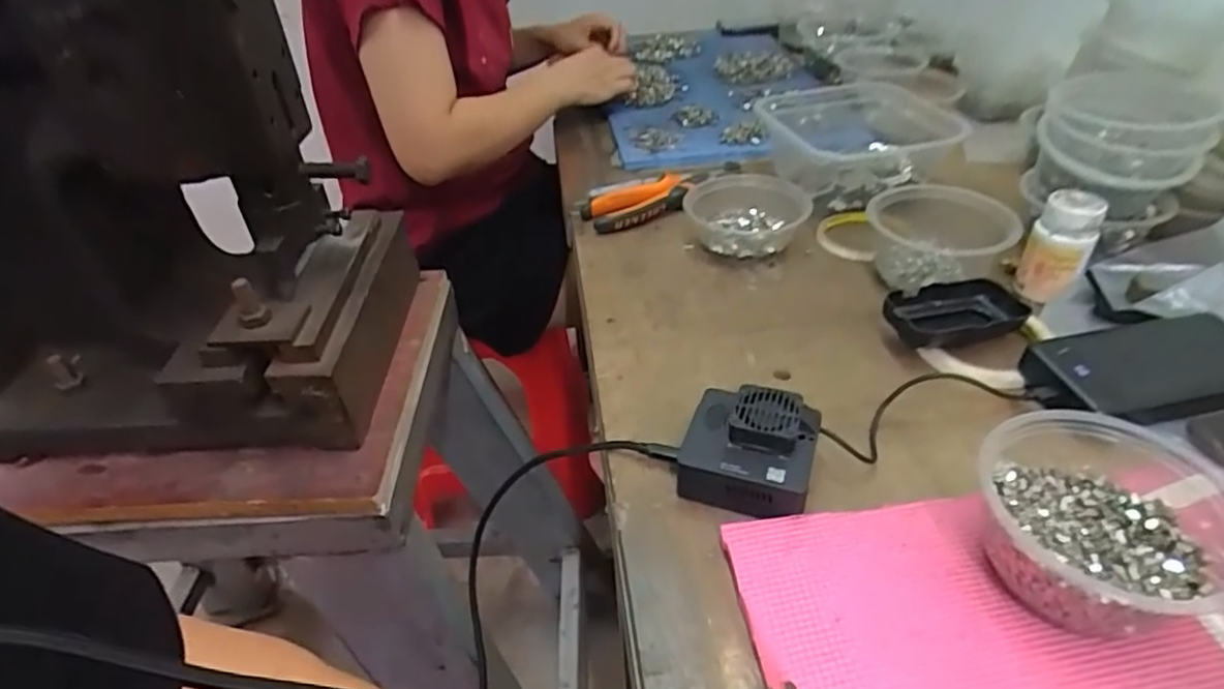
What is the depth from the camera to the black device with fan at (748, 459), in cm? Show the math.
Opposite edges: (677, 453), (815, 453)
Actual size across the line of sight ≈ 8.6 cm
Size in the image = 815 - 677 = 138 px
Focal length ≈ 680 px
Depth = focal length · actual size / size in the image = 680 · 8.6 / 138 = 42.4 cm
